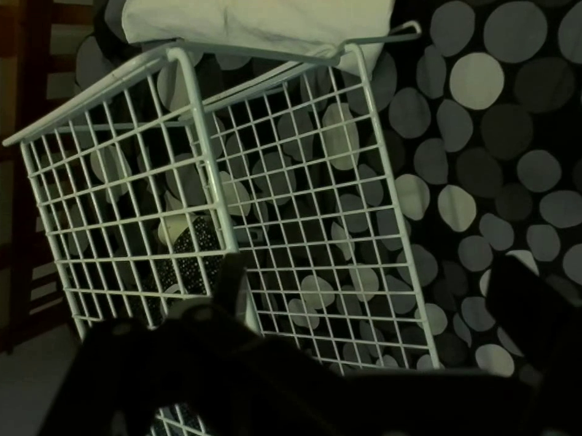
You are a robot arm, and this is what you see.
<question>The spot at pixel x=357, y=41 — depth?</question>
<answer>approximately 40.9 cm</answer>
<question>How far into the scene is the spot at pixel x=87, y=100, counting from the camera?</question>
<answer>approximately 28.8 cm</answer>
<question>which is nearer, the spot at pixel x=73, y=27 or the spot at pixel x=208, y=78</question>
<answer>the spot at pixel x=208, y=78</answer>
